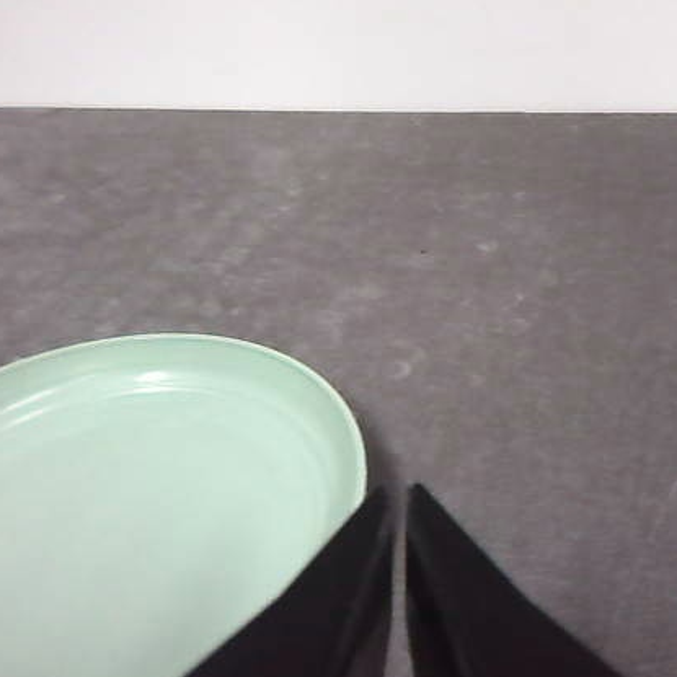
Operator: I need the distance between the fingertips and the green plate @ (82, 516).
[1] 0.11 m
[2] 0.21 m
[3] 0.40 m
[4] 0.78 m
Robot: 2
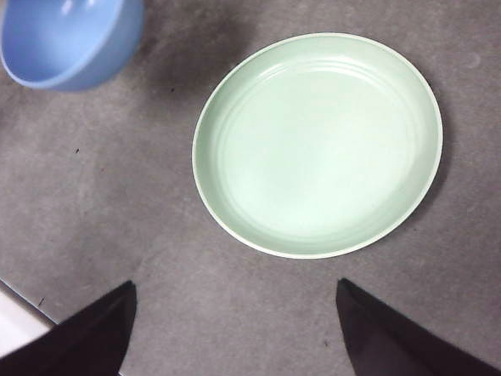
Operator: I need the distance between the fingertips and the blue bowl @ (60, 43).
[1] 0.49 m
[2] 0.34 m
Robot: 2
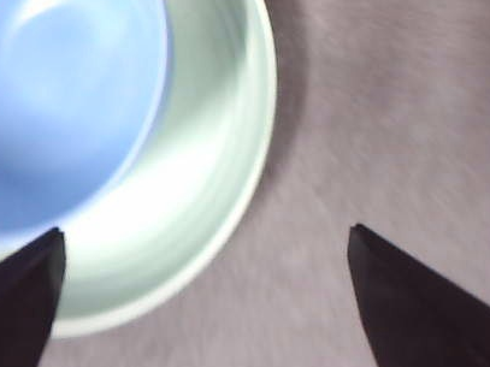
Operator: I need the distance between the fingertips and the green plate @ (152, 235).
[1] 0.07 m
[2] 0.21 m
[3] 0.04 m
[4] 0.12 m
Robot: 4
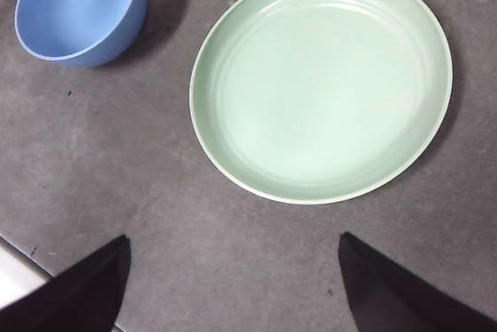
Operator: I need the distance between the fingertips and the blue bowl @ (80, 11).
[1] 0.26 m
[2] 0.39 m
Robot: 2
